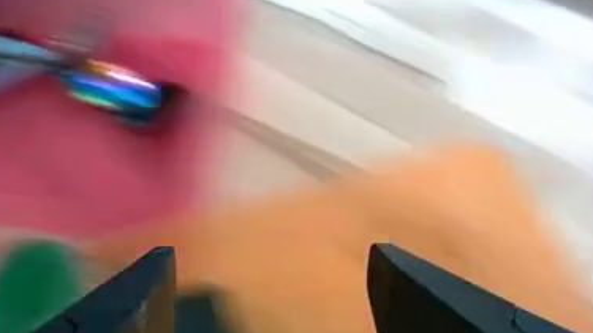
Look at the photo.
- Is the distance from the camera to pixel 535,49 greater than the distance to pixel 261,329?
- yep
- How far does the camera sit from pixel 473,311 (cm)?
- 7.6 cm
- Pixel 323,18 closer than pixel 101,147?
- nope
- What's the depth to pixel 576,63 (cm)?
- 36.8 cm
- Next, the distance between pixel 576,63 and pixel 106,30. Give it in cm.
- 33.9 cm
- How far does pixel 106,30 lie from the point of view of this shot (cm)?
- 39.7 cm
